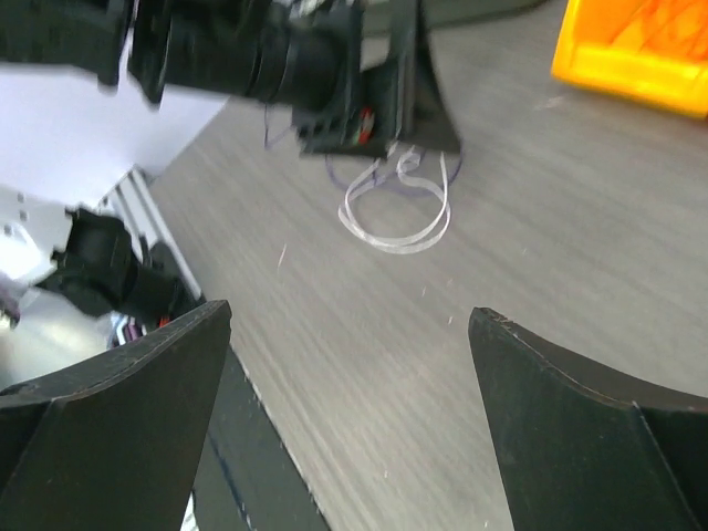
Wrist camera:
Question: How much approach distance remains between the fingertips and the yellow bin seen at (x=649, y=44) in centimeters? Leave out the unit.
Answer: 28.5

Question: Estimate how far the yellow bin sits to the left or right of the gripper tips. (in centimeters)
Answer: right by 24.4

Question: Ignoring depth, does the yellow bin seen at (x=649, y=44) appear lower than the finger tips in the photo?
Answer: no

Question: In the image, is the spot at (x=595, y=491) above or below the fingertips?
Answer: below

